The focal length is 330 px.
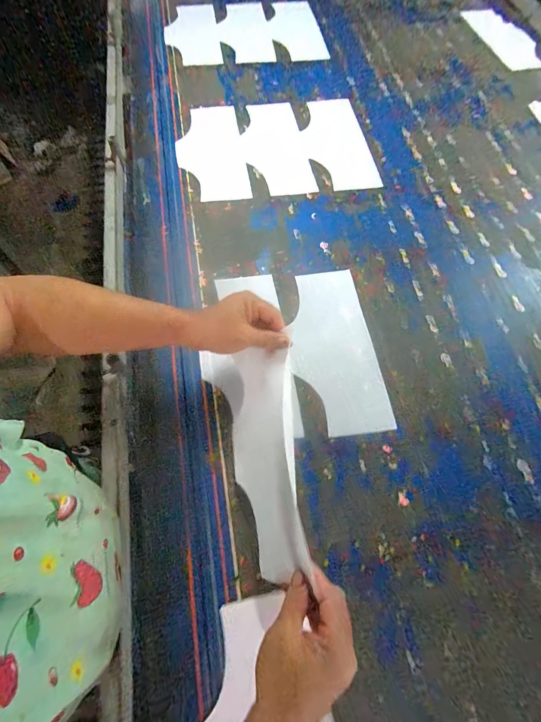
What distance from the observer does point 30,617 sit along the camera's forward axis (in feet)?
0.848

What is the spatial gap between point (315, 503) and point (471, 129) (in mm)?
980

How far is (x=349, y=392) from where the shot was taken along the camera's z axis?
56.8 cm

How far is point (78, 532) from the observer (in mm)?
330

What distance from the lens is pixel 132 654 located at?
435mm

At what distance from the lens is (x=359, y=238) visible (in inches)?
27.87

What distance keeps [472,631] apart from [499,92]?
1249 mm

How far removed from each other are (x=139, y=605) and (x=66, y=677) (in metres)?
0.201

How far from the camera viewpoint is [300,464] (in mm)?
521

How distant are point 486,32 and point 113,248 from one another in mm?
1368

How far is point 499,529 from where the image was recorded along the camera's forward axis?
1.761 feet

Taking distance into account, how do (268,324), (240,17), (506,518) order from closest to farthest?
1. (268,324)
2. (506,518)
3. (240,17)

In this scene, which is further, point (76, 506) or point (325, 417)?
point (325, 417)

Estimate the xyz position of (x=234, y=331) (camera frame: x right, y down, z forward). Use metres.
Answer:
(-0.053, -0.041, 0.424)

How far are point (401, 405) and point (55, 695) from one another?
0.541 metres

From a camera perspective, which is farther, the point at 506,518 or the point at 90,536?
the point at 506,518

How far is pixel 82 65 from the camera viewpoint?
1383mm

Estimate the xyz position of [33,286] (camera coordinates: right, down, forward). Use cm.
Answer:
(-29.0, -9.2, 36.1)

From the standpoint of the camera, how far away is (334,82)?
885mm

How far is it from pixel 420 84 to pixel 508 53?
0.384m

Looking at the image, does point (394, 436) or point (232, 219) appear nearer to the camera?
point (394, 436)

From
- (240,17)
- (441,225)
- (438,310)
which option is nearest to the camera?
(438,310)

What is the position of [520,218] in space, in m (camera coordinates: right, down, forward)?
(0.531, -0.315, 0.774)
